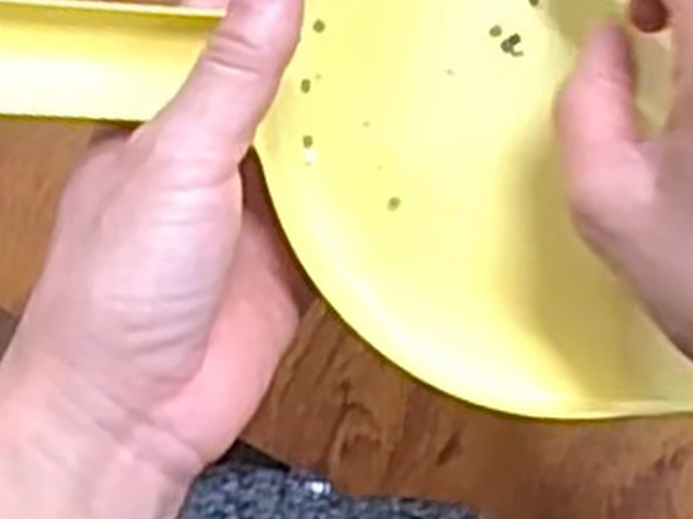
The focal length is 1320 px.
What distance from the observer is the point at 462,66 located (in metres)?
0.38

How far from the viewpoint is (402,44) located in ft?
1.27

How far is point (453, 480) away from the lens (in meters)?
0.58

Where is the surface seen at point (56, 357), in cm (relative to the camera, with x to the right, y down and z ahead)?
(-6.6, 2.3, 31.5)

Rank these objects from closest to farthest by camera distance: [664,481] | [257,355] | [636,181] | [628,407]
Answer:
[636,181]
[257,355]
[628,407]
[664,481]

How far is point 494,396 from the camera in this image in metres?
0.38

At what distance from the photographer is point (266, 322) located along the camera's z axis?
1.172ft

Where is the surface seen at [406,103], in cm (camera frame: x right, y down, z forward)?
(1.8, -4.6, 38.7)

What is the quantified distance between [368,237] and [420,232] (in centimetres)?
1.5

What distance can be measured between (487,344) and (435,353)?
0.61 inches

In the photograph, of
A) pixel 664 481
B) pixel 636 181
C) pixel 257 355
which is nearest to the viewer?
pixel 636 181

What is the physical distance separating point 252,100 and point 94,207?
45mm

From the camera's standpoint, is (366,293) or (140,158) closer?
(140,158)

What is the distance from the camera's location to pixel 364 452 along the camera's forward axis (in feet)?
1.89

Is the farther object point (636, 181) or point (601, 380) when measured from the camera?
point (601, 380)

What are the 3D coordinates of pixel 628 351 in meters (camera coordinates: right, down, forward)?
(0.084, 0.028, 0.387)

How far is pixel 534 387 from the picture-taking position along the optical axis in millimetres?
380

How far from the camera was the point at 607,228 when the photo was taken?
31.6 centimetres

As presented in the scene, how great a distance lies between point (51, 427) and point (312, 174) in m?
0.11

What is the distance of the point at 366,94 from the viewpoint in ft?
1.27

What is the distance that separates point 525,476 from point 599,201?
282 millimetres

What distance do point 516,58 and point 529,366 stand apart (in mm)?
90

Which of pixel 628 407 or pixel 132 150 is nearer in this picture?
pixel 132 150
